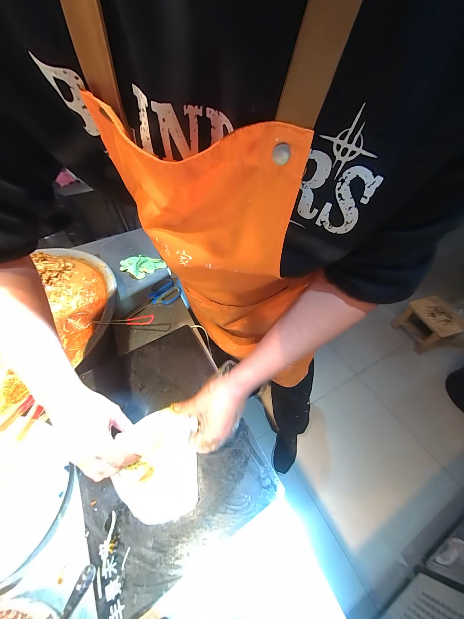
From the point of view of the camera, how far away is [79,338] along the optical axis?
55.2 centimetres

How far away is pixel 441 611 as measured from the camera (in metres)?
0.591

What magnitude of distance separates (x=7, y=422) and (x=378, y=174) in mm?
634

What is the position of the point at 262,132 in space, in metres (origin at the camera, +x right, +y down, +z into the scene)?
(0.023, -0.135, 0.171)

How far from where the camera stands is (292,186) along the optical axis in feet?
0.641

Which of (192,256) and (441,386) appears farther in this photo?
(441,386)

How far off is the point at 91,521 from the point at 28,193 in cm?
47.7

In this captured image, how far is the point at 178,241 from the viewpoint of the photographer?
0.305m

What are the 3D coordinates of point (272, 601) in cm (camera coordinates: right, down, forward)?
(5.8, 41.1, 31.5)

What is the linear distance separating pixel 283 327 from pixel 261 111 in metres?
0.276

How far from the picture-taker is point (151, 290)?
27.34 inches

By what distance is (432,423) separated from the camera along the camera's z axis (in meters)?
1.186

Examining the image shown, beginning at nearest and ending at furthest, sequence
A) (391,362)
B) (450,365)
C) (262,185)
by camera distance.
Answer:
(262,185) < (450,365) < (391,362)

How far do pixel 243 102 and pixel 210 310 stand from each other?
0.374m

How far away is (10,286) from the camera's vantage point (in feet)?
0.942

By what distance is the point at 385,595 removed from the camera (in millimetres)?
789

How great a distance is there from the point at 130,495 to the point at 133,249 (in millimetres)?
754

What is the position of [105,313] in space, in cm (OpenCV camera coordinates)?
(-33.0, 1.0, 58.4)

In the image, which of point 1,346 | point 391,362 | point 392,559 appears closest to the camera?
point 1,346

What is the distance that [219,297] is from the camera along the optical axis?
17.10 inches

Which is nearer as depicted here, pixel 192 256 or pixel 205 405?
pixel 192 256

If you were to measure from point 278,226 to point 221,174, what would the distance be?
73 millimetres

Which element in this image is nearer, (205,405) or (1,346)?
(205,405)
